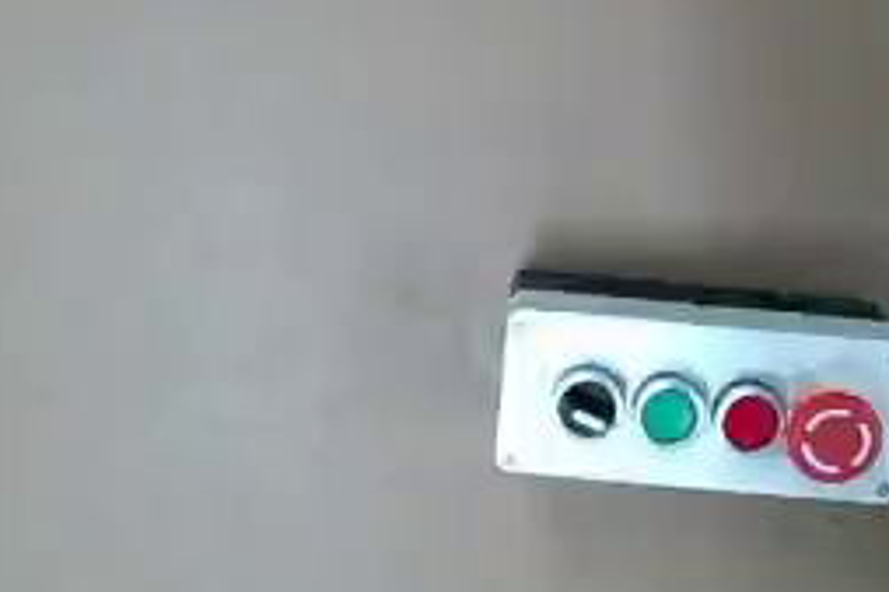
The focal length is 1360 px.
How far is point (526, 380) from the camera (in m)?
0.560
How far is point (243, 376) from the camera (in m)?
0.628
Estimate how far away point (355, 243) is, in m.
0.615
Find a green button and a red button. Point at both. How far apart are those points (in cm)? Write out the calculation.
Green button: at (670, 415), depth ≈ 55.2 cm
Red button: at (834, 439), depth ≈ 54.6 cm
Gap across the image ≈ 6.6 cm
Depth gap = 55.2 - 54.6 = 0.6 cm
Straight-line distance = √(gap across the image² + depth gap²) = √(6.6² + 0.6²) = 6.6 cm
